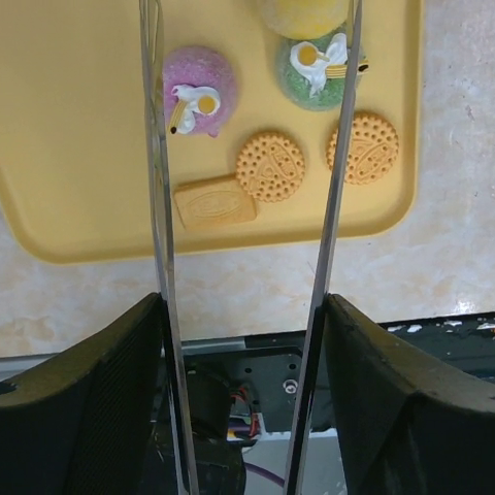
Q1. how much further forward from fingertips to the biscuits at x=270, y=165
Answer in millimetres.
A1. ~159 millimetres

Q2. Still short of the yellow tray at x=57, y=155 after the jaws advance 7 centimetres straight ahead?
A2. yes

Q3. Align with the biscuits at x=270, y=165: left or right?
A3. right

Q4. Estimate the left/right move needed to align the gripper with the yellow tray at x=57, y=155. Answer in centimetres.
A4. left by 13.7 centimetres

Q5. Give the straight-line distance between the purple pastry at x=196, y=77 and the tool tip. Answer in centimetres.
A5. ~17.1 centimetres

